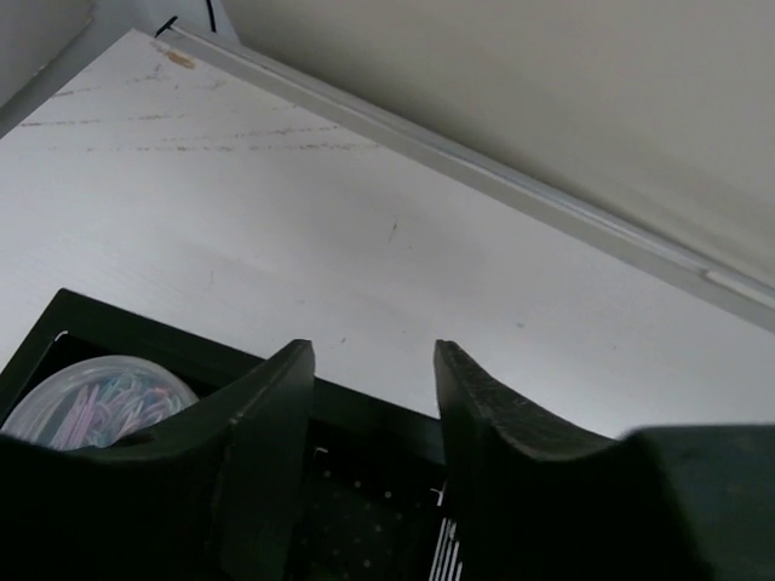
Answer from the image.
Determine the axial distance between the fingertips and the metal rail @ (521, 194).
22.3 centimeters.

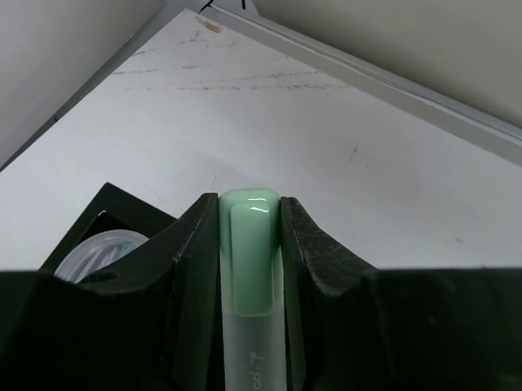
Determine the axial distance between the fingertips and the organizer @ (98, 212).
3.1 centimeters.

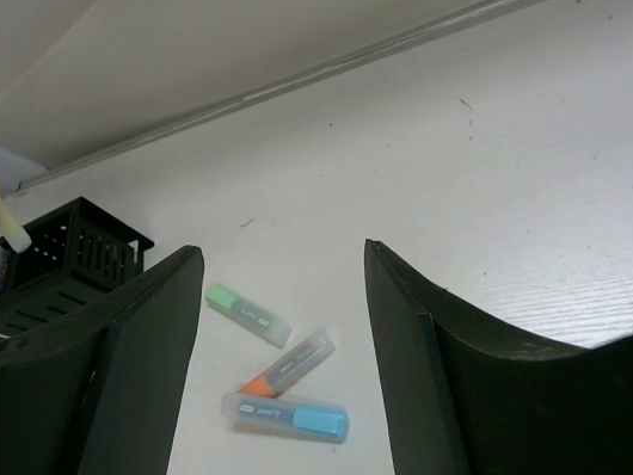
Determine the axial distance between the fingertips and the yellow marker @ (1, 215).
20.4 centimeters.

